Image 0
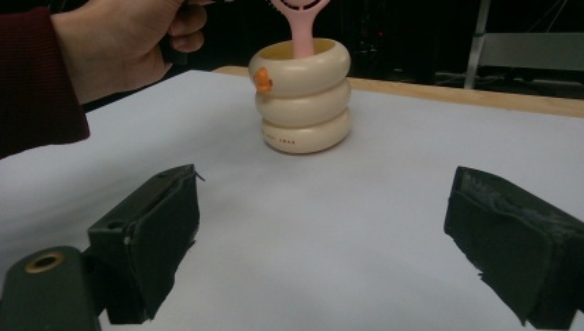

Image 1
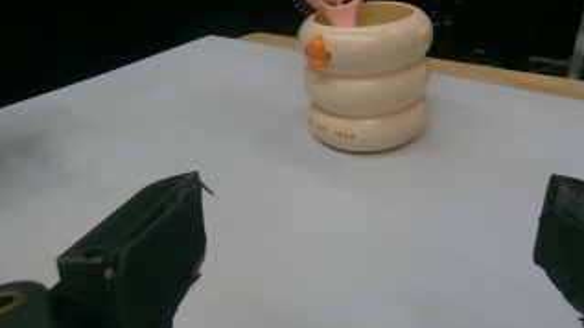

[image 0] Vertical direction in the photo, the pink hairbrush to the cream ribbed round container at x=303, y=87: down.
